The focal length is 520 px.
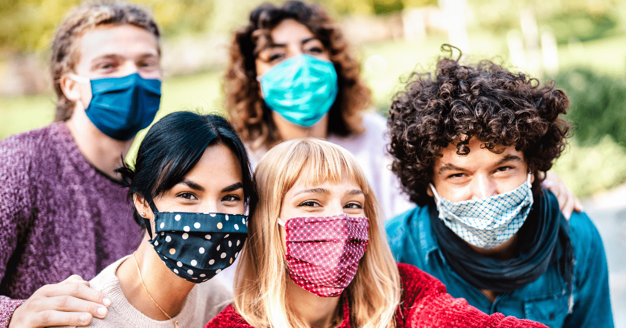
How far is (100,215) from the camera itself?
3422 millimetres

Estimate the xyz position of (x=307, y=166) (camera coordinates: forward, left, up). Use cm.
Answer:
(285, 3, -2)

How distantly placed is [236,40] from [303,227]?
2.49m

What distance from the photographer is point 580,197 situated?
9.06 m

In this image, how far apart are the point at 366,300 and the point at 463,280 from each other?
75cm

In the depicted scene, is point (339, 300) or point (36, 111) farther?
point (36, 111)

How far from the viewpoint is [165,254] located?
8.30ft

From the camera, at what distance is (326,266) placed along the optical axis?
8.64ft

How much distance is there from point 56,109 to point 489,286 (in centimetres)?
334

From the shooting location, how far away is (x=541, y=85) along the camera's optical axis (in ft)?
11.4

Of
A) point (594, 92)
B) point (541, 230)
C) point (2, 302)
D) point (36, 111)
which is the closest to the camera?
point (2, 302)

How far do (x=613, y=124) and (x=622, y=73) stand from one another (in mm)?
3900

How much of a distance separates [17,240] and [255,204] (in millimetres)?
1455

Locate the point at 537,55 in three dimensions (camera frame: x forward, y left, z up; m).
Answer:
(18.05, -7.81, 3.79)

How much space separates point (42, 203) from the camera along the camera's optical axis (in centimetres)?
316

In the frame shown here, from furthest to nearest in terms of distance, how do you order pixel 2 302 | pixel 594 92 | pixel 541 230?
pixel 594 92, pixel 541 230, pixel 2 302

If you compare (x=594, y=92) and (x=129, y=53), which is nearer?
(x=129, y=53)

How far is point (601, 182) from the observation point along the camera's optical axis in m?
9.13

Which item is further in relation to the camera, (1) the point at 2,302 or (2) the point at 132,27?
(2) the point at 132,27

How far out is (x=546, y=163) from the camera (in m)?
3.22

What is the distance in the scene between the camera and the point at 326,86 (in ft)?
13.6

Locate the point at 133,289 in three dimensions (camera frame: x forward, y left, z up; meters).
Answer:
(2.80, 0.97, -0.68)

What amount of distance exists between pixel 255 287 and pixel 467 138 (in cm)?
146
